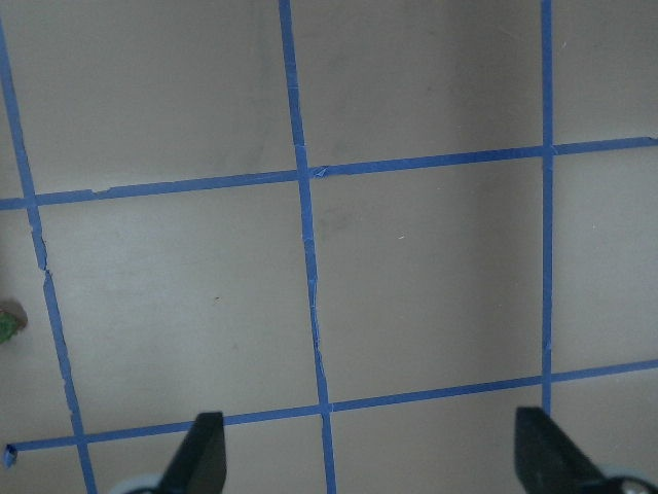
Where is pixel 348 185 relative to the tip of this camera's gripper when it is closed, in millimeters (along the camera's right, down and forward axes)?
(4, -116, 284)

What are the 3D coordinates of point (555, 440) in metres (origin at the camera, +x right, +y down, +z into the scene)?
(0.058, 0.049, 0.122)

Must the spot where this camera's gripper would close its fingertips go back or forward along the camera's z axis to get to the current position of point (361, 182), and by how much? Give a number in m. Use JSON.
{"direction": "forward", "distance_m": 0.285}

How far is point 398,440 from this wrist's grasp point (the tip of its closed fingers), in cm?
37.5

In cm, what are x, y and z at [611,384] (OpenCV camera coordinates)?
(30.2, 14.6, 51.2)

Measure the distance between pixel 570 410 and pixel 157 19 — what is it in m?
0.56

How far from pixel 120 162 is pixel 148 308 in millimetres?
136

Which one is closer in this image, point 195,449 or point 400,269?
point 195,449

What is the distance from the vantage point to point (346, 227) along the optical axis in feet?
1.48

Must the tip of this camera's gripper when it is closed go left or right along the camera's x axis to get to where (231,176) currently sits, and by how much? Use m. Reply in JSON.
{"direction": "left", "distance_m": 0.102}

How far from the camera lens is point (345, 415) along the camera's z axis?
0.49m

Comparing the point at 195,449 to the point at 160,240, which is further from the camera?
the point at 160,240

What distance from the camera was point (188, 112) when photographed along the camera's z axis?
0.42 meters

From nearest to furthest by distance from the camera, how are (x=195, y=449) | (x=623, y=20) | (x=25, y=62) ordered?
(x=195, y=449), (x=25, y=62), (x=623, y=20)

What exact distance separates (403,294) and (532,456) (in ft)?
1.11

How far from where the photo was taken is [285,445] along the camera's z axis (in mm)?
490

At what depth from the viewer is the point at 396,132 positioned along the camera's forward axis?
43.9 cm

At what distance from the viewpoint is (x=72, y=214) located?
42.7 cm

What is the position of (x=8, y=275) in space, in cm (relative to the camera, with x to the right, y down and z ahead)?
(-29.2, 2.4, 43.1)

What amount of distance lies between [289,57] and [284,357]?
281 mm

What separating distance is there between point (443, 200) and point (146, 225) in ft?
0.91

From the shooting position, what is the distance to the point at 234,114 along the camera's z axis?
16.67 inches

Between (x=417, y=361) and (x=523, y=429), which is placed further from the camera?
(x=417, y=361)

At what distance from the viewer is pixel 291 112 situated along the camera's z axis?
0.43 m

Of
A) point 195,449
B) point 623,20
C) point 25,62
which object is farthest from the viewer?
point 623,20

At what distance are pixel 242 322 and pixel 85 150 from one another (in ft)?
0.68

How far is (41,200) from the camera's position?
422 millimetres
